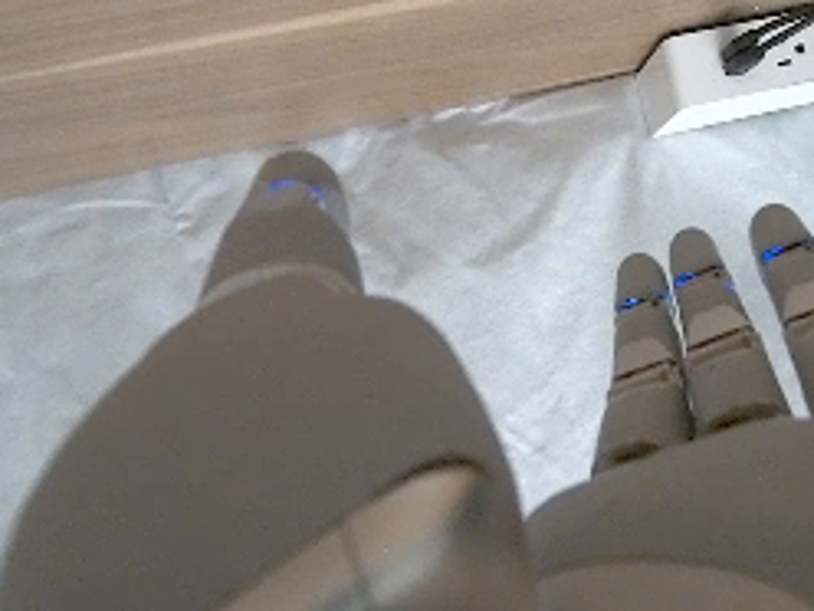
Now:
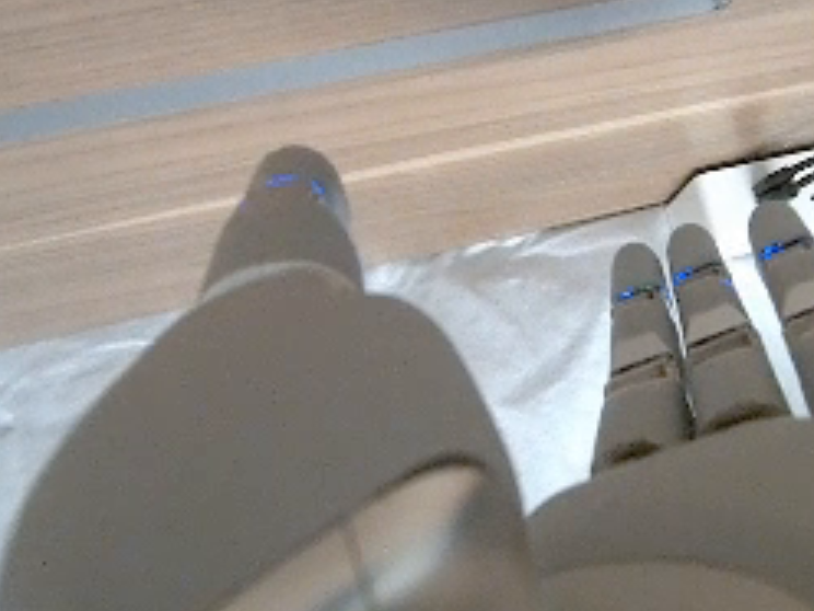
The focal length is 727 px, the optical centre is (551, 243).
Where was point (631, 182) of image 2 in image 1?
[599, 44]
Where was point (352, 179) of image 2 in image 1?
[313, 24]
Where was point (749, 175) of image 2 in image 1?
[717, 40]
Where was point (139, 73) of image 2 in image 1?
out of view
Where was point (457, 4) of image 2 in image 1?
out of view
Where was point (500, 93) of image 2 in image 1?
out of view
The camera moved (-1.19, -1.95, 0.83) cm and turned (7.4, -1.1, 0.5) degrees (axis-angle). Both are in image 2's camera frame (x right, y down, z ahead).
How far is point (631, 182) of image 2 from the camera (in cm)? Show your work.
Same point in image 1: (599, 44)
Lens distortion: small, but non-square pixels can throw off triangulation
Estimated depth: about 44.0 cm
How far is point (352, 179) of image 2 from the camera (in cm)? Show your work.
Same point in image 1: (313, 24)
Lens distortion: small, but non-square pixels can throw off triangulation
Estimated depth: about 32.0 cm
